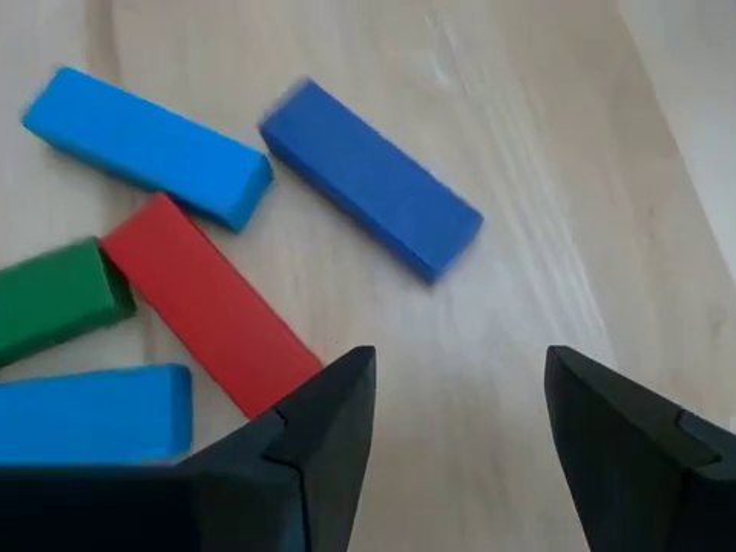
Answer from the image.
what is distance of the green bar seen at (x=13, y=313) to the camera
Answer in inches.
5.9 inches.
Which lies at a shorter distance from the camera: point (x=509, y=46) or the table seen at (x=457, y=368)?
The table seen at (x=457, y=368).
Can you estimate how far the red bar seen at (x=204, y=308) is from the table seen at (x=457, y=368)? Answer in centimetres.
7.7 centimetres.
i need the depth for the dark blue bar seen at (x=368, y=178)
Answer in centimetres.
15.5 centimetres.
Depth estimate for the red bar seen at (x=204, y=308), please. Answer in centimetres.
14.8 centimetres.
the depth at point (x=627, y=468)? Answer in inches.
2.7 inches.
